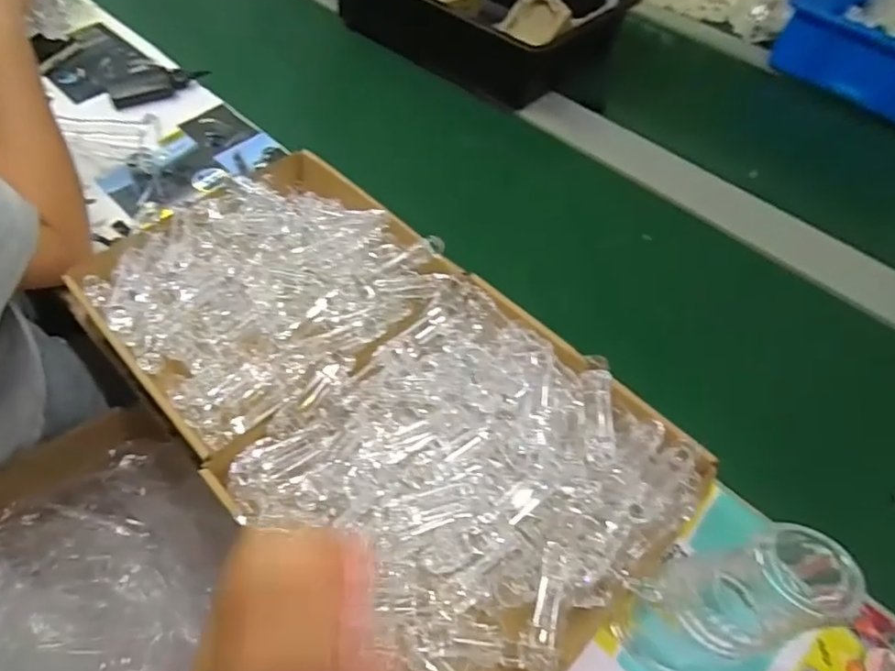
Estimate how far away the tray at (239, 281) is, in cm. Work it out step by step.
Edges: (141, 389), (401, 222)
Physical span: about 31.5 cm
Span in the image = sqrt((401 - 141)^2 + (389 - 222)^2) = 309 px
Focal length: about 570 px
Distance from the camera = focal length * physical span / span in the image = 570 * 31.5 / 309 = 58.1 cm
